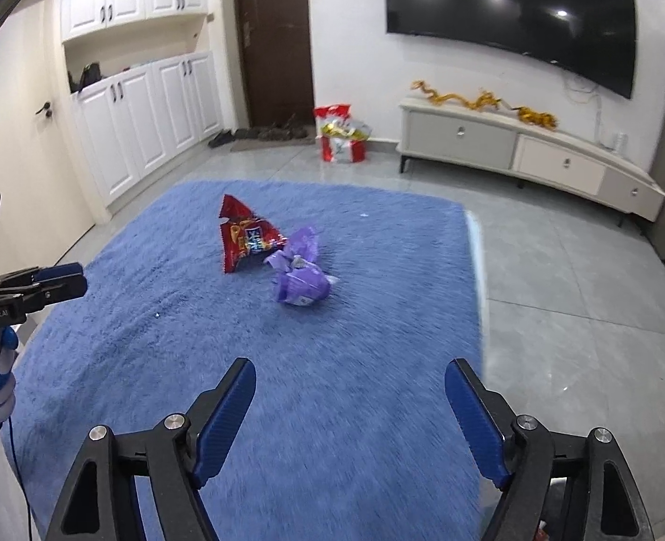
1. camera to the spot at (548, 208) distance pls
about 1281 millimetres
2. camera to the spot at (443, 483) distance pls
about 145 millimetres
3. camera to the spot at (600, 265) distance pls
about 931 millimetres
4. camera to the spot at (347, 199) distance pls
about 411 millimetres
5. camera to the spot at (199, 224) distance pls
about 409 millimetres
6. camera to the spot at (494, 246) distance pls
about 1058 millimetres
